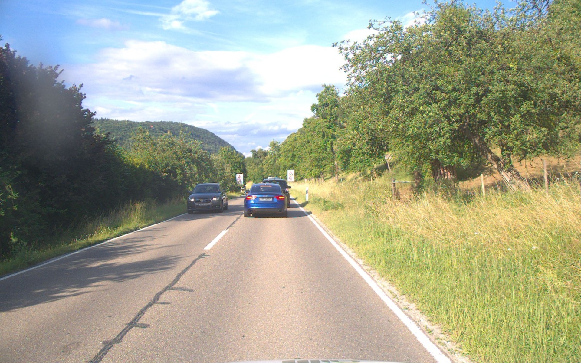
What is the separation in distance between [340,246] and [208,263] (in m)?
3.60

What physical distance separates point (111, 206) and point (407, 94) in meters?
19.8

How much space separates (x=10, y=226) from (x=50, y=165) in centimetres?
281

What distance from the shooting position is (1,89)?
56.3ft

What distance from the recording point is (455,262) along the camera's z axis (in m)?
7.80

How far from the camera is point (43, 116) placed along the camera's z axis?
58.7ft

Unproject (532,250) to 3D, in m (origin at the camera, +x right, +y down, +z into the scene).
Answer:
(3.48, 1.00, 7.18)

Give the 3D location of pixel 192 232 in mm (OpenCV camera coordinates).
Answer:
(-3111, 1547, 14791)

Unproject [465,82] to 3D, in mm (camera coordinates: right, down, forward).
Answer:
(4494, -2426, 12890)

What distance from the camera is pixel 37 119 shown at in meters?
17.3

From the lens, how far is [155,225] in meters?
18.1

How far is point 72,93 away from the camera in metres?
18.9

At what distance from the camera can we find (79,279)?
7796 millimetres

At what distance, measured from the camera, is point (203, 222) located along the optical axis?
18448 mm

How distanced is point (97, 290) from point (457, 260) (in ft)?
18.0

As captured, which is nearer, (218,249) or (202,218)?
(218,249)

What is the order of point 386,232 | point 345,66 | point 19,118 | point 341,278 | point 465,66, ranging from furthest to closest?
1. point 19,118
2. point 345,66
3. point 465,66
4. point 386,232
5. point 341,278

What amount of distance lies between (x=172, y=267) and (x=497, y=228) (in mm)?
6092

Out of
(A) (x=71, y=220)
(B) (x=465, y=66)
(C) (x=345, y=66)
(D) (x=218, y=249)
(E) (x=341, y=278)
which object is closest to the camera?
(E) (x=341, y=278)

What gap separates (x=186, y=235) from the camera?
13.8m

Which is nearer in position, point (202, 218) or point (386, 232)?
point (386, 232)

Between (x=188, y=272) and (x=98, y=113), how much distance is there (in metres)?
13.6
